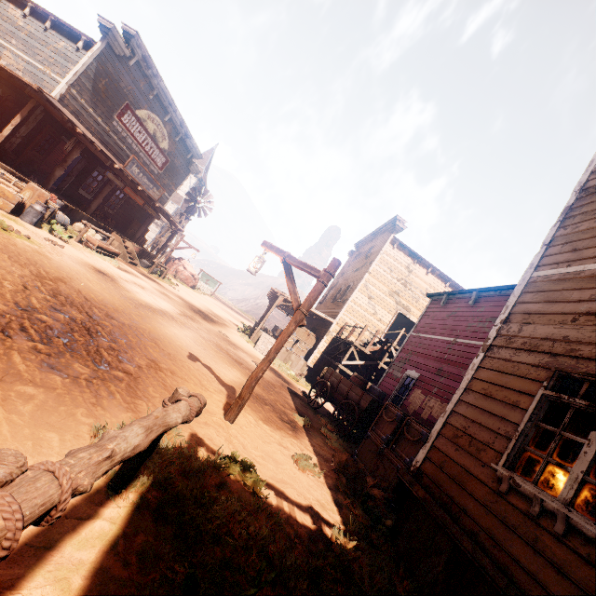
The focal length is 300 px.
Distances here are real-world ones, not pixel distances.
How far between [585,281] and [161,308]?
1091cm

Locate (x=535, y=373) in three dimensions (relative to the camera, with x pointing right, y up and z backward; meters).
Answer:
(3.21, -1.02, -4.02)

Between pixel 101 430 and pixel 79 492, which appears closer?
pixel 79 492

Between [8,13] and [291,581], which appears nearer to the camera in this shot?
[291,581]

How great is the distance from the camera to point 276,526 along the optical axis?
3152mm

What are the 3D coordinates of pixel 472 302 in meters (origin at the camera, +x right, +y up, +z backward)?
(6.55, -0.16, -11.17)

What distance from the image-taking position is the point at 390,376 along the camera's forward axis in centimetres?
1316

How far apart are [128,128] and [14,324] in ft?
53.8

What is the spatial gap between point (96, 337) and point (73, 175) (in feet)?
46.7

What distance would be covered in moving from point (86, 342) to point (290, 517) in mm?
3723

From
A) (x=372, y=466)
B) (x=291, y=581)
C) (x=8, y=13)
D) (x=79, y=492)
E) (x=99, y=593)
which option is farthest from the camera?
(x=8, y=13)

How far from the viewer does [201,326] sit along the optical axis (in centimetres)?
1246

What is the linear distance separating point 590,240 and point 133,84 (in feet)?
62.0

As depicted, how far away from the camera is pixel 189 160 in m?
21.5

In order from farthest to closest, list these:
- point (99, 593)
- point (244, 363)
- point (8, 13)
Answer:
point (8, 13), point (244, 363), point (99, 593)

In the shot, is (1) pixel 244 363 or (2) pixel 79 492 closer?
(2) pixel 79 492

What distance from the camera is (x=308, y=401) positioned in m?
11.5

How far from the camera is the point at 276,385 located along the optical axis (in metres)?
10.9

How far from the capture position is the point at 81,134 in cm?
1159

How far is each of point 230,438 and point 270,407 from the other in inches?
127

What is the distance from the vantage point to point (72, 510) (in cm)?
201

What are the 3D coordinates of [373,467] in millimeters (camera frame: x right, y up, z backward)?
(1795, -3997, -7047)

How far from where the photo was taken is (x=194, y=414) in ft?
7.68
